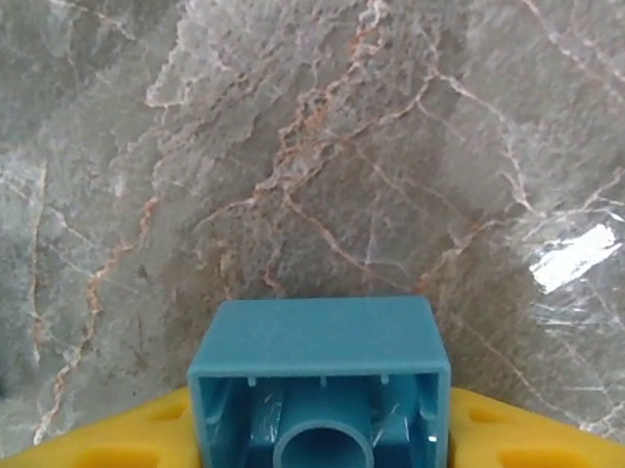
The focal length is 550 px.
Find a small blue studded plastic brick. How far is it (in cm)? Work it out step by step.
Pixel: (320, 396)
Endpoints: (195, 422), (447, 422)
Apparent size = 447 - 195 = 252 px
True size ≈ 3.2 cm
Distance = focal length * true size / apparent size = 550 * 3.2 / 252 = 7.0 cm
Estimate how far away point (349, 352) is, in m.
0.070
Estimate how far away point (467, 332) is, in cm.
9.1
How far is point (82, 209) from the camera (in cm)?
8.9
